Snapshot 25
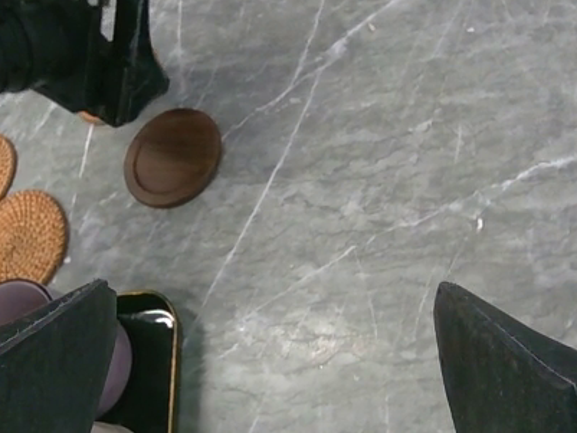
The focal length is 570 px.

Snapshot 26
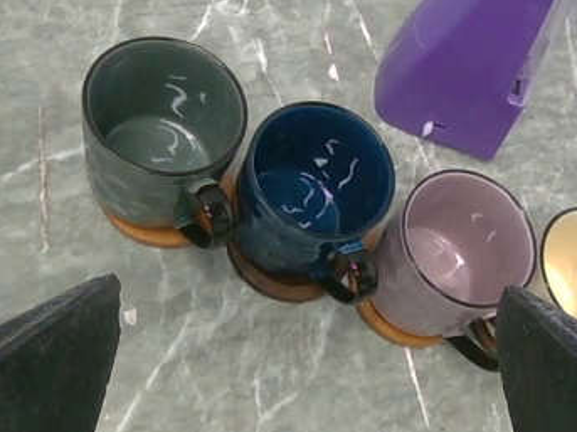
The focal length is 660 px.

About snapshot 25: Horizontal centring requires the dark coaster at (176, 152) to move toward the right.
